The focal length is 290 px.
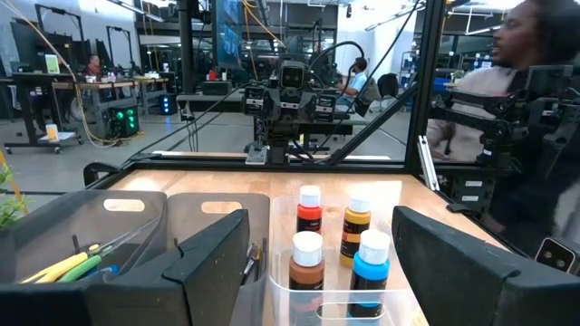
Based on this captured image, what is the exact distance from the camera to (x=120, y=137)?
474.7 cm

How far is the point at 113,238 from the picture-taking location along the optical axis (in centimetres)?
41.9

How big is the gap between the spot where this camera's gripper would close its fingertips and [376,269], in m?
0.18

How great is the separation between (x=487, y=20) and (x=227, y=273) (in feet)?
17.04

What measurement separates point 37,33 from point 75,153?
1.67 m

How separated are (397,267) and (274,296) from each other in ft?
0.66

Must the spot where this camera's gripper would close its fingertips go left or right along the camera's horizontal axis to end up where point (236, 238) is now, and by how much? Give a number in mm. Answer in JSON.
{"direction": "left", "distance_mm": 27}

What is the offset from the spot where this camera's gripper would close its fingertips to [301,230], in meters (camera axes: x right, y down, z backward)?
(0.002, 0.066, -0.279)

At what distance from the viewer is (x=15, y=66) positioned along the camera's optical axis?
12.243ft

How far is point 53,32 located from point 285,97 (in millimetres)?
5080

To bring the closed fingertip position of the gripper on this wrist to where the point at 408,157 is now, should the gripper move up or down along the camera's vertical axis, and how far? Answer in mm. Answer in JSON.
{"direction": "up", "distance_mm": 42}

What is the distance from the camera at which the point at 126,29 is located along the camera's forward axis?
4722 millimetres

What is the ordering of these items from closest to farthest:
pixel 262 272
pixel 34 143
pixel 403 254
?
pixel 403 254
pixel 262 272
pixel 34 143

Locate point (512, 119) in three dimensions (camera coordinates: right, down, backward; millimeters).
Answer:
(529, -110, -698)

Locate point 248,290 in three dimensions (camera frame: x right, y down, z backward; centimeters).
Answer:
(-3.5, 9.9, -23.3)

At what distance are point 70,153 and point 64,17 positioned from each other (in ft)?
6.46

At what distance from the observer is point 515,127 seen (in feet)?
2.29

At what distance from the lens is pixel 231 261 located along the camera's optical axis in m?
0.09

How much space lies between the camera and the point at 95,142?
4434 millimetres

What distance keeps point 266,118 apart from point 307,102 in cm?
8.5

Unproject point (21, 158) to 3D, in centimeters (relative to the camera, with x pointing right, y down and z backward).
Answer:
(-339.9, -9.7, -364.0)

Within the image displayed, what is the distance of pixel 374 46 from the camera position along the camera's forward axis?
3.94 m

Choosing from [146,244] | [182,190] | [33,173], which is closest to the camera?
[146,244]

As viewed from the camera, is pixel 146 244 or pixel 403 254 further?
pixel 146 244

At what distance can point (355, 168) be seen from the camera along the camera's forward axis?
30.17 inches

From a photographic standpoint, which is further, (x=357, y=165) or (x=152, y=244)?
(x=357, y=165)

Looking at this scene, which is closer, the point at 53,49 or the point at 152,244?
the point at 152,244
